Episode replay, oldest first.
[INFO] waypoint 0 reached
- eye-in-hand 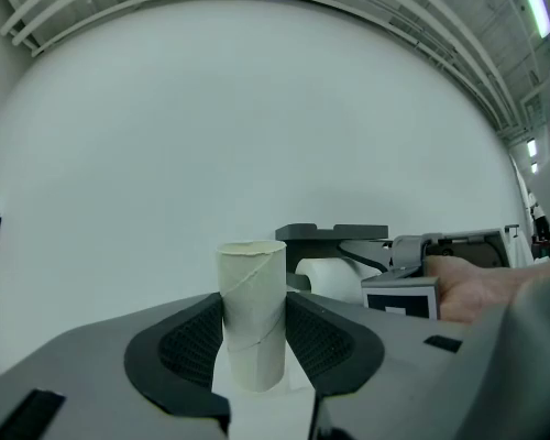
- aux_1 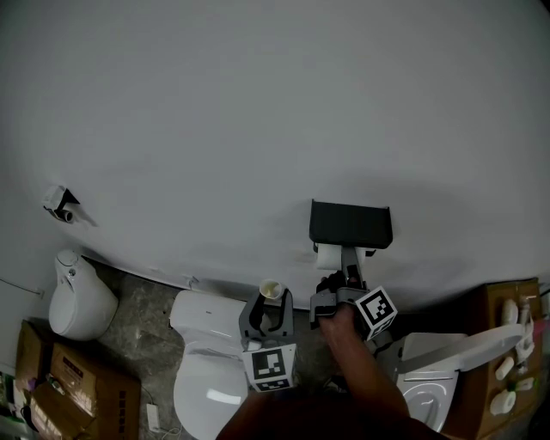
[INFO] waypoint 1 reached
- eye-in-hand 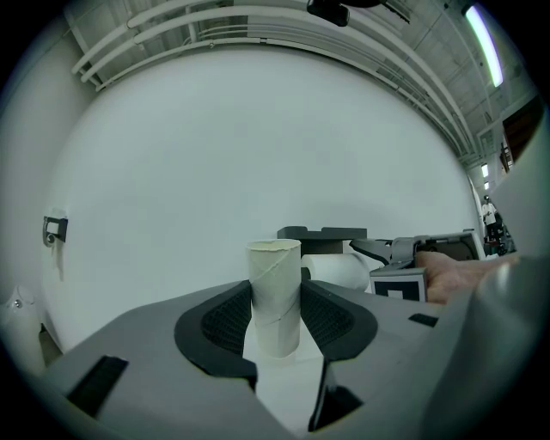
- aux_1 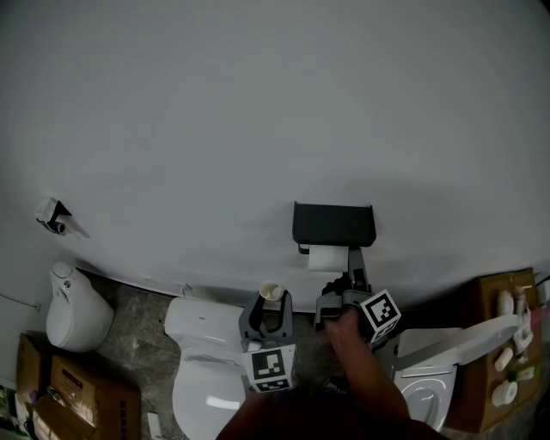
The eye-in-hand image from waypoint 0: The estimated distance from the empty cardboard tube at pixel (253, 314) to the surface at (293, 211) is 0.242 meters.
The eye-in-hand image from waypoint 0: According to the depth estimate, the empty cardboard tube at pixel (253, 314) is 0.086 meters from the camera.
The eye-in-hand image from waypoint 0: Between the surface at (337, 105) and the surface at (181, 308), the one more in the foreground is the surface at (181, 308).
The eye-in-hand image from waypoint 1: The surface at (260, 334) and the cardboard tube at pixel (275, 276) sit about 0.067 meters from each other.
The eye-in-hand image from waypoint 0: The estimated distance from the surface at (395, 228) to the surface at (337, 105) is 0.342 meters.
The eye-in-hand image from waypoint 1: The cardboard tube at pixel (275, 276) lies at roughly 0.084 meters from the camera.
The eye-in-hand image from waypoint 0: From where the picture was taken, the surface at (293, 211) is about 0.313 meters away.
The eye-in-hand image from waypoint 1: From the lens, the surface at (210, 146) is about 0.318 meters away.
